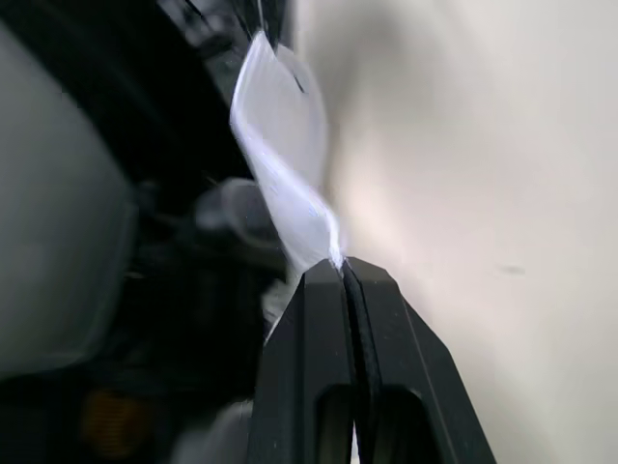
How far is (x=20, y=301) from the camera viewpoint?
0.559ft

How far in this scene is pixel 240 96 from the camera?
0.438 ft

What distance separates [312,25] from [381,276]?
26.6 cm

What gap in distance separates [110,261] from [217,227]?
0.168 meters

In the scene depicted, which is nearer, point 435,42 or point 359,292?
point 359,292

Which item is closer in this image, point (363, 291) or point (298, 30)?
point (363, 291)

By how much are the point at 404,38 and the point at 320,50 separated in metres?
0.062

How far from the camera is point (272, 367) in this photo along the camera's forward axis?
60 mm

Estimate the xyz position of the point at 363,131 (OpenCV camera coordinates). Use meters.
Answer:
(0.031, -0.055, 0.213)

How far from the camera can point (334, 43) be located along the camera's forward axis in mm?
262

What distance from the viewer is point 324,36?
271 millimetres

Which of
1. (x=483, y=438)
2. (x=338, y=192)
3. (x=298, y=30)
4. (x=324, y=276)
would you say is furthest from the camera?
(x=298, y=30)

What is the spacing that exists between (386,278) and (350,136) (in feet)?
0.507

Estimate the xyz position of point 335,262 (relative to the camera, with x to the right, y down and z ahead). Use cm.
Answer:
(0.6, 0.8, 9.0)

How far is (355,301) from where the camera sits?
7.1 centimetres

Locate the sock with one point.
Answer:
[282, 156]

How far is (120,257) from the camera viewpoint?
0.760 ft

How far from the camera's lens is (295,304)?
2.81 inches
